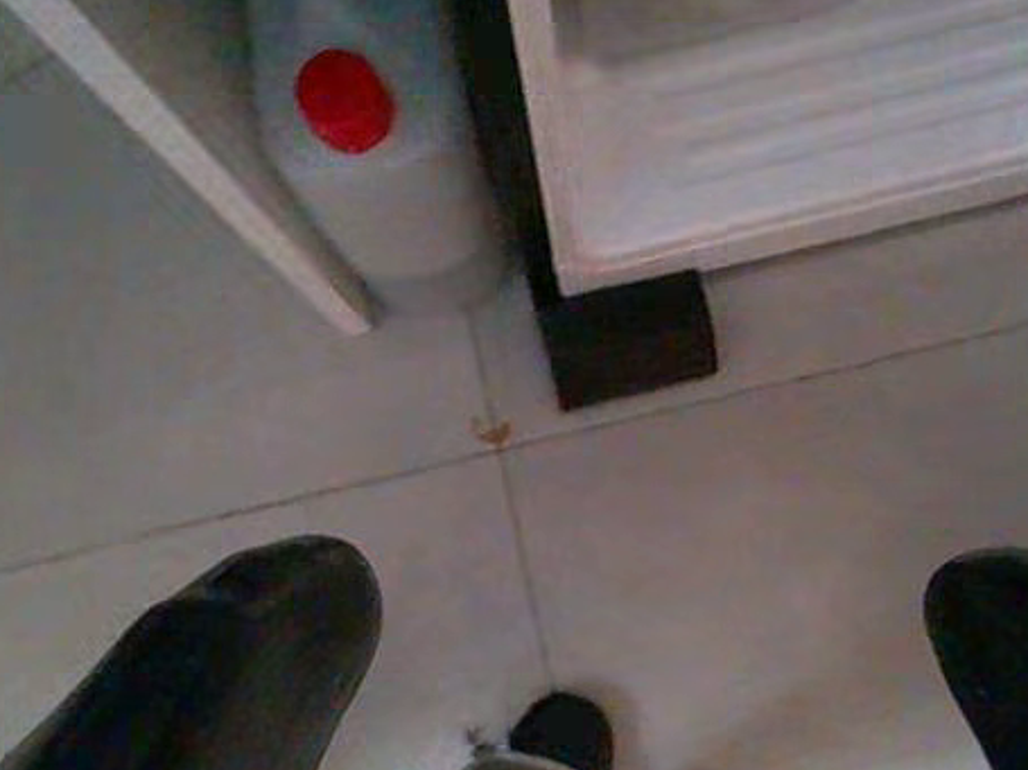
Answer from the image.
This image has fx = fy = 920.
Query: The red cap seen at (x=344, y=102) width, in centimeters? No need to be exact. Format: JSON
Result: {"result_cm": 3}
